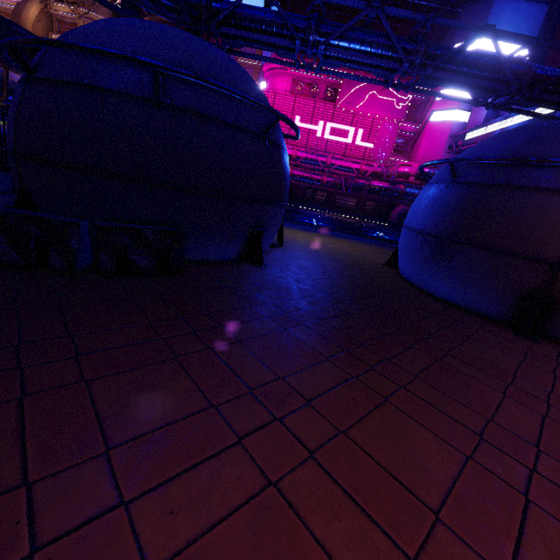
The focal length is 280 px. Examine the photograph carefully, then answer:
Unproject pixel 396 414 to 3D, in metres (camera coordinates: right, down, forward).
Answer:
(1.28, 1.47, 3.07)

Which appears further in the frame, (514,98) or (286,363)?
(514,98)

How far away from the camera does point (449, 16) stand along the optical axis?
42.8m

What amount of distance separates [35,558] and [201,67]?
24.9ft

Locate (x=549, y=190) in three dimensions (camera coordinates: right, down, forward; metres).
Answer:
(5.95, -1.98, 6.19)

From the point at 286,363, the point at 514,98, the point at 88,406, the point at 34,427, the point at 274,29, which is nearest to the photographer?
the point at 34,427

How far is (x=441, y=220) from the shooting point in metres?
7.92

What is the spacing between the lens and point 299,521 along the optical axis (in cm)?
188

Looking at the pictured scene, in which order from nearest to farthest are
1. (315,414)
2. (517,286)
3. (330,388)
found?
(315,414)
(330,388)
(517,286)

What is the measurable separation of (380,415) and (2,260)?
6.24 meters

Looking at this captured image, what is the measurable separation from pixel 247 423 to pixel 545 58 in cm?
5280

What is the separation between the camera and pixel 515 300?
6.67 m

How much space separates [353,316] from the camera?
5559mm

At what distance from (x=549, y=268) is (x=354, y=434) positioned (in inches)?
254

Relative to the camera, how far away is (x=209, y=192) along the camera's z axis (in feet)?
20.2

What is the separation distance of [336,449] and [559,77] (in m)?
18.9

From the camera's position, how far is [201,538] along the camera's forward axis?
1.69 m

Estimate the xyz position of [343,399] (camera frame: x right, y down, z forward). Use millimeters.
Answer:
(710, 1337, 3135)

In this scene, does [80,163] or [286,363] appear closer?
[286,363]

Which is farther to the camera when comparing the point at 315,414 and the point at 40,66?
the point at 40,66

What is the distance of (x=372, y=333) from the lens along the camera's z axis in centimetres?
494

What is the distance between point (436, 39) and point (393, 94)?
1438cm

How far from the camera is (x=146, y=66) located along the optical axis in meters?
5.02
